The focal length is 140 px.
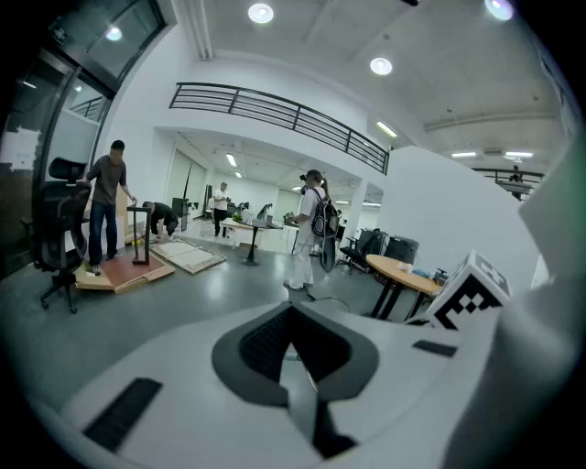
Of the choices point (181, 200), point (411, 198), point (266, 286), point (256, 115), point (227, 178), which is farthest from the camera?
point (227, 178)

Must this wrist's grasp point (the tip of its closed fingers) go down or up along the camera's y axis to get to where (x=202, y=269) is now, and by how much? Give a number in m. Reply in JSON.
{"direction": "down", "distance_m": 0.403}

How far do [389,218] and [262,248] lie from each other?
11.010 ft

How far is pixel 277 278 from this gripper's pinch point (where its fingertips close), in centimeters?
191.7

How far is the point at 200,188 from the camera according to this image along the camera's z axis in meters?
4.977

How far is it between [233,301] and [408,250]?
290.0 centimetres

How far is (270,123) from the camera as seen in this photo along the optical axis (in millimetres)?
2306

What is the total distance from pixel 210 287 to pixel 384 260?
1883 millimetres

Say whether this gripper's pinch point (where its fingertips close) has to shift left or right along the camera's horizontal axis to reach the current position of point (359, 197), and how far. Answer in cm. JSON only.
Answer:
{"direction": "right", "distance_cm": 171.1}

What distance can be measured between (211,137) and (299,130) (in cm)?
216.3

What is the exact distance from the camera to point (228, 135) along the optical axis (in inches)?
87.75

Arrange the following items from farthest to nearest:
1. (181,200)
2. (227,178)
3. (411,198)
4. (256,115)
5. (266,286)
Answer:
(227,178) > (181,200) > (411,198) > (256,115) > (266,286)

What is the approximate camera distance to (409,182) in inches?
106.33

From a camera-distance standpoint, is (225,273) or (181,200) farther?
(181,200)

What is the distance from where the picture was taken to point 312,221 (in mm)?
1586

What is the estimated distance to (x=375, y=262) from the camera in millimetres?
1151

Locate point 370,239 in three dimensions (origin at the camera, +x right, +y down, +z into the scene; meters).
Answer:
(1.576, 0.097, 2.610)

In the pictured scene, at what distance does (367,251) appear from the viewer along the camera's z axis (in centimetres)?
274.9

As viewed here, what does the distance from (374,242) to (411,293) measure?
1.313 m

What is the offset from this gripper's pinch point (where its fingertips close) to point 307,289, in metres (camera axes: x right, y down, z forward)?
(0.180, 0.677, 1.671)

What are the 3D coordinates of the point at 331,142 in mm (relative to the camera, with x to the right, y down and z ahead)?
(934, -2235, 2912)

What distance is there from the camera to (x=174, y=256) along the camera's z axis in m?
1.615

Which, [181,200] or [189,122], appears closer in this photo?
[189,122]

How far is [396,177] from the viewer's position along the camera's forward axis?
3.092 metres

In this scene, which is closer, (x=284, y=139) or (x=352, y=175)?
(x=284, y=139)

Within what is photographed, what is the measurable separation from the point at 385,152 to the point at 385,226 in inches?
90.78

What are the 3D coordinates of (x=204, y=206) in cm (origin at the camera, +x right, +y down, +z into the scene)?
(-374.6, -119.8, 521.1)
